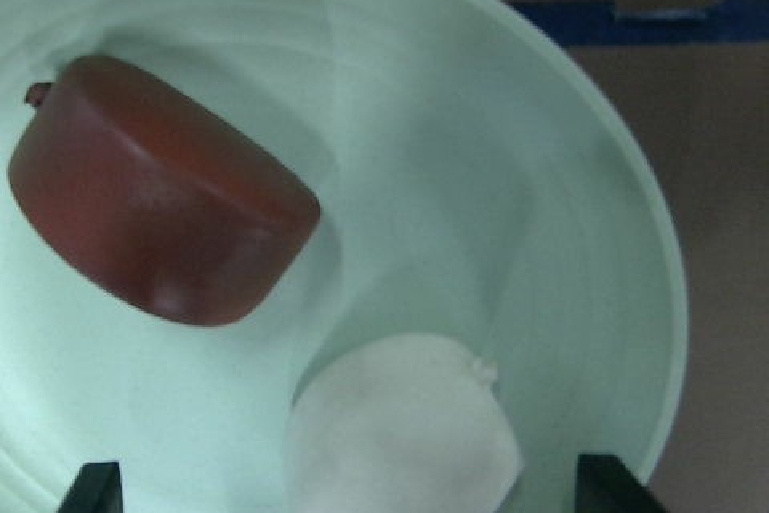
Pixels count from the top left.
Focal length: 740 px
Is the pale green plate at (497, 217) left or right of the gripper, and by how much?
[A] right by 1.4 inches
[B] left by 1.4 inches
Answer:
[A]
How far does the hand need to go straight ahead to be even with the pale green plate?
[A] 0.6 inches
[B] 1.0 inches
Answer:
[A]
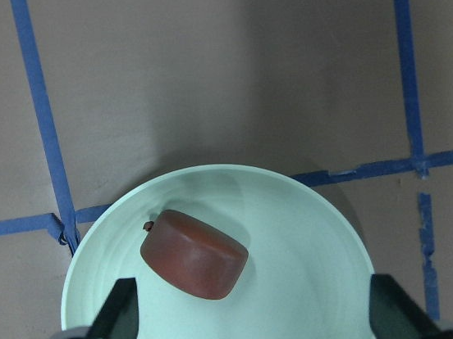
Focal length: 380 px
Is the pale green plate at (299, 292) left or right of the gripper, and by how much?
[A] left by 1.6 inches
[B] right by 1.6 inches
Answer:
[B]
How far does the hand need to go straight ahead to be even with the pale green plate?
[A] 3.7 inches
[B] 0.8 inches
[C] 7.8 inches
[D] 1.7 inches
Answer:
[A]
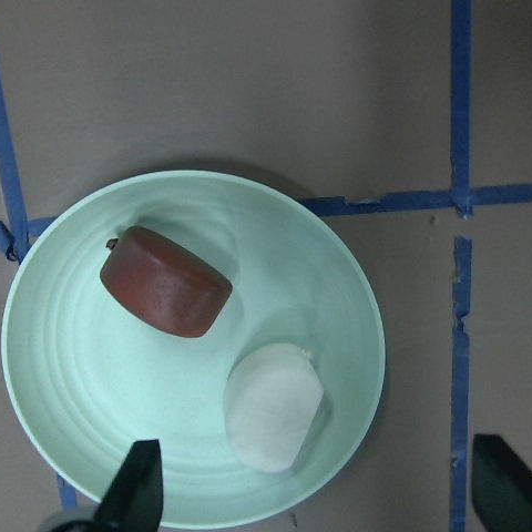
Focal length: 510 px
Is the pale green plate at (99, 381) left or right of the gripper, and by how much?
[A] right by 4.4 inches
[B] left by 4.4 inches
Answer:
[B]
How far does the hand need to go straight ahead to be even with the pale green plate?
[A] 5.0 inches
[B] 9.4 inches
[C] 17.7 inches
[D] 2.7 inches
Answer:
[A]
